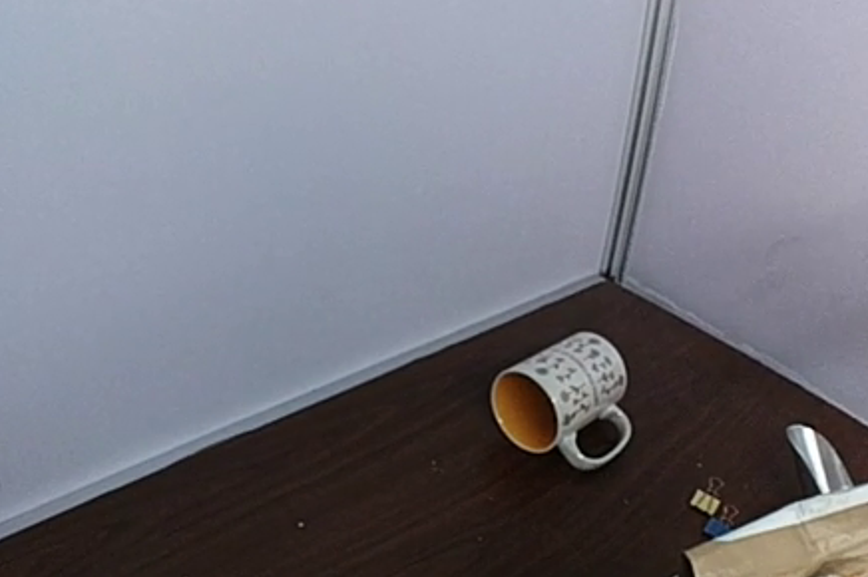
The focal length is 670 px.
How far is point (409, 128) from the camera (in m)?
0.65
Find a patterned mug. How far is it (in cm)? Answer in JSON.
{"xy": [568, 386], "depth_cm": 61.9}
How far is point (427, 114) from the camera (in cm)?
65.9
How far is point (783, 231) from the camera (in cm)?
80.1
